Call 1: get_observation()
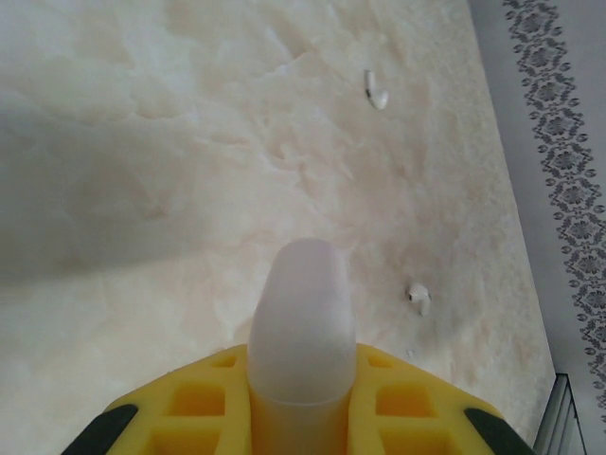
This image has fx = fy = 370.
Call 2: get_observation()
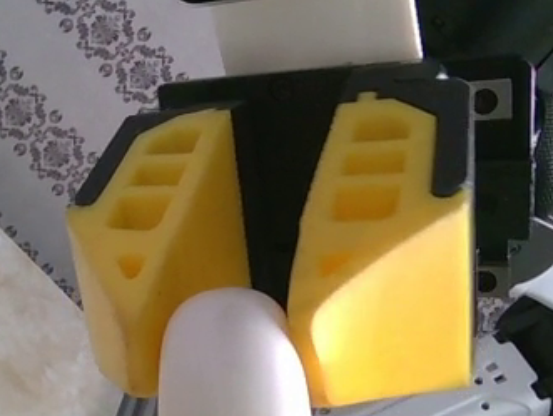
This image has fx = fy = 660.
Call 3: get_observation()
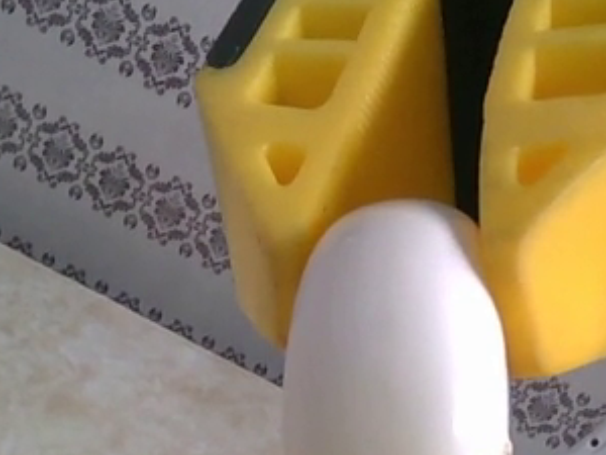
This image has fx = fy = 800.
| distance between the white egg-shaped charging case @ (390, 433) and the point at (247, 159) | 4.1 cm. |
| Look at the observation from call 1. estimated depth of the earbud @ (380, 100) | 31.1 cm. |
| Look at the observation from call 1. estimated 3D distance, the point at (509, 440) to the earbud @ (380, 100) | 29.5 cm. |
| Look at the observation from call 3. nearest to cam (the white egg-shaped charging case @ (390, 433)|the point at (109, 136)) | The white egg-shaped charging case @ (390, 433). |
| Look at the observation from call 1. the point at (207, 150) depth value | 18.2 cm. |
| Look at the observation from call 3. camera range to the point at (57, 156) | 79.0 cm. |
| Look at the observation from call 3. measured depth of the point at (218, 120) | 10.0 cm. |
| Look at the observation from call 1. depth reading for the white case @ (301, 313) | 7.0 cm. |
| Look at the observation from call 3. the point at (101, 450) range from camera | 55.2 cm. |
